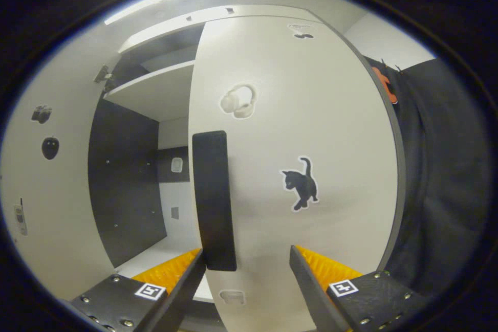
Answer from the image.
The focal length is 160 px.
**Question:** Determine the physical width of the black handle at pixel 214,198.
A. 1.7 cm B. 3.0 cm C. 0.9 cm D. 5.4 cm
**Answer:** B.

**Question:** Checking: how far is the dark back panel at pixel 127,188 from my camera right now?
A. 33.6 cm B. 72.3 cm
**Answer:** A.

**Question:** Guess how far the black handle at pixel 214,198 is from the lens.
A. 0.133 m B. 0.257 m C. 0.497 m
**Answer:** A.

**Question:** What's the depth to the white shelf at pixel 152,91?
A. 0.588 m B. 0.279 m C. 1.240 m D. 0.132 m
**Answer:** B.

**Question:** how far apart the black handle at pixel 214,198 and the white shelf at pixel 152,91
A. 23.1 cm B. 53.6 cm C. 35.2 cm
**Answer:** C.

